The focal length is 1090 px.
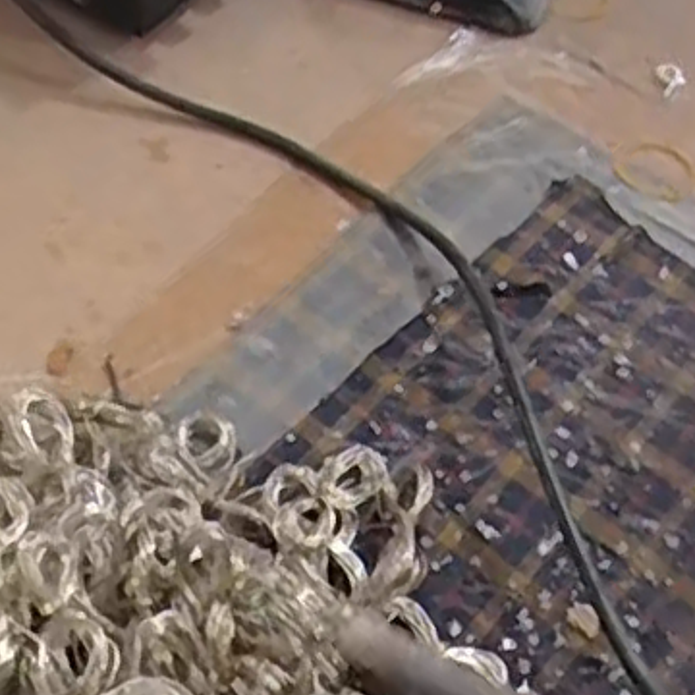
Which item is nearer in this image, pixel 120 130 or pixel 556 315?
pixel 556 315

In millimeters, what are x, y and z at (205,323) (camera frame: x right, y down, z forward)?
(-46, -7, 361)

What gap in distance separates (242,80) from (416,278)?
11.8 cm

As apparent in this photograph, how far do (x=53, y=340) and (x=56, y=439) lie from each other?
0.202 feet

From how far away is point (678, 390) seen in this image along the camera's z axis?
343mm

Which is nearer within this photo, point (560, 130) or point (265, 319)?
point (265, 319)

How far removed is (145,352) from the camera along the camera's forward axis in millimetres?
353

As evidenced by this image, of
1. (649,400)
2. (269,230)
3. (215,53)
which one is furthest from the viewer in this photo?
(215,53)

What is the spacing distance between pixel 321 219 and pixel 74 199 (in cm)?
8.7

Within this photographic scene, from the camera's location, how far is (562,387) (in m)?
0.34

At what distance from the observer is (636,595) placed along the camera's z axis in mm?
302

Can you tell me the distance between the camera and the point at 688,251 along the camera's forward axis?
1.229 feet

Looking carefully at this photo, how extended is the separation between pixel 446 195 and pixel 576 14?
115 mm

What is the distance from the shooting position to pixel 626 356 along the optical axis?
35.0cm

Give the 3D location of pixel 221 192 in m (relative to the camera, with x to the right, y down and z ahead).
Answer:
(-0.044, -0.054, 0.392)

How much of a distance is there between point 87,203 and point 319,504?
0.15 m

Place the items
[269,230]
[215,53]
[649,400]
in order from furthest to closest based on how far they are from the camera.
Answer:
1. [215,53]
2. [269,230]
3. [649,400]

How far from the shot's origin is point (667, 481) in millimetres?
325

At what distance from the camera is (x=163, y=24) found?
1.434 feet

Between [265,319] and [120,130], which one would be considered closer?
[265,319]

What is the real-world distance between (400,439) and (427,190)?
100 mm

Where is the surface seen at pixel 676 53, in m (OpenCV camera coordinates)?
(0.130, -0.115, 0.436)

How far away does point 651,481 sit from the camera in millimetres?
324
